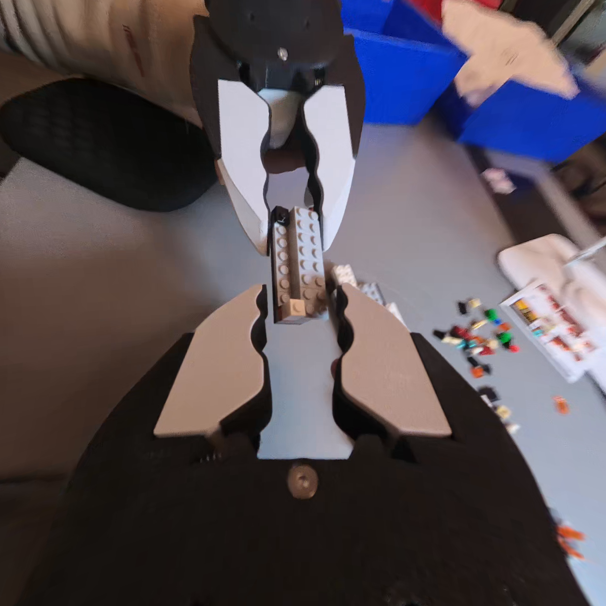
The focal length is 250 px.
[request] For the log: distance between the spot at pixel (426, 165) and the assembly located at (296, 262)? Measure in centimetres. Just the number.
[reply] 37.4
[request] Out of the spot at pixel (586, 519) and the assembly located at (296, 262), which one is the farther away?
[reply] spot at pixel (586, 519)
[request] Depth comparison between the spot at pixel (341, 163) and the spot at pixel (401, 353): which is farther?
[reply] spot at pixel (341, 163)
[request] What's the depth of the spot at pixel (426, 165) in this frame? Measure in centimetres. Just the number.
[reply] 39.1
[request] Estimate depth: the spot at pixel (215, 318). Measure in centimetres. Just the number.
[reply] 10.1
